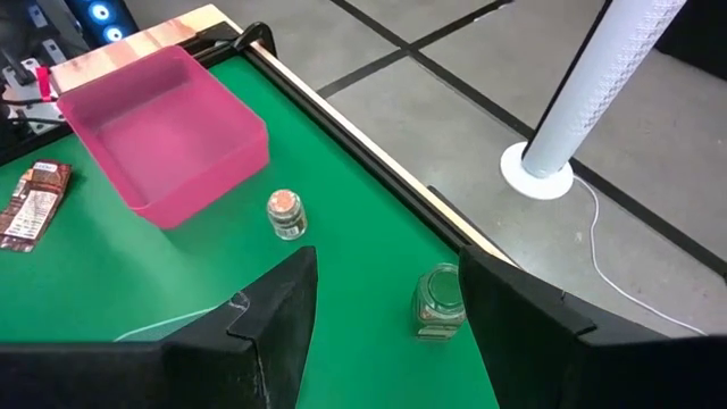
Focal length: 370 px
Would the tan-topped jar at pixel (285, 213) make it through a 2 centimetres-wide passage?
Options: Yes | No
Answer: No
hey which is further back, the dark green jar at pixel (437, 301) or the tan-topped jar at pixel (285, 213)
Options: the dark green jar | the tan-topped jar
Answer: the tan-topped jar
